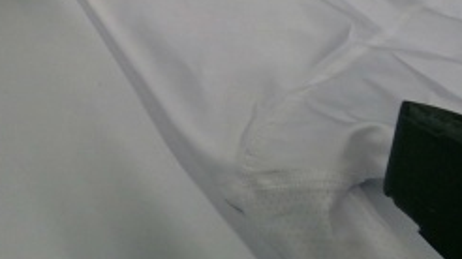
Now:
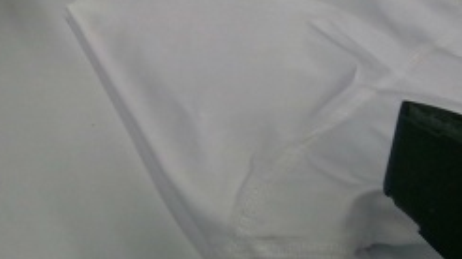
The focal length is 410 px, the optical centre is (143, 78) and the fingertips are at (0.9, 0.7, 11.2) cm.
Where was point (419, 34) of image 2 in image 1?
out of view
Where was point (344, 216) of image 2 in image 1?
[341, 149]
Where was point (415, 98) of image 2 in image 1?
[405, 55]
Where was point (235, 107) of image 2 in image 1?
[237, 63]
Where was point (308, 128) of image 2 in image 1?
[307, 79]
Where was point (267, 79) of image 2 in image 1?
[266, 38]
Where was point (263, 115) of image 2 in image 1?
[264, 69]
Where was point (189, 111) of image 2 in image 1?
[193, 68]
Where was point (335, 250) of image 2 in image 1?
[333, 178]
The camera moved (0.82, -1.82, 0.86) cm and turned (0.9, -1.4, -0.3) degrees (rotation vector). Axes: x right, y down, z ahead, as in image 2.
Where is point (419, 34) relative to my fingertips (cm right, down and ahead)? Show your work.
In image 1: out of view, so can't triangulate
Depth ≈ 21.9 cm
Right of the camera ≈ 14.9 cm
Down from the camera ≈ -2.4 cm
Offset = (right, down, depth) - fingertips = (14.9, -2.4, 21.9) - (0.9, 0.7, 11.2) = (14.0, -3.1, 10.7) cm
Between the fingers? no
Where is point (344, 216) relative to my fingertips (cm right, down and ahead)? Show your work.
In image 1: (341, 149)
Lens distortion: small
Without the rotation = (341, 149) rotated by (-0.9, 1.4, 0.3) degrees = (354, 158)
Shift in y = 158 - 216 = -58 px
Pixels from centre = 158 - 78 = 80 px
Depth = (focal length × move down - pixels from centre × move ahead) / shift = (410 × (-1.82) - 80 × 0.86) / (-58) = (-746.2 - 68.8) / (-58) = -815 / (-58) = 14.1 cm
Right of the camera = (x - centre x) × depth / focal length = (344 - 143) × 14.1 / 410 = 6.9 cm
Down from the camera = (y - centre y) × depth / focal length = (216 - 78) × 14.1 / 410 = 4.7 cm
Offset = (right, down, depth) - fingertips = (6.9, 4.7, 14.1) - (0.9, 0.7, 11.2) = (6.0, 4.0, 2.9) cm
Between the fingers? no
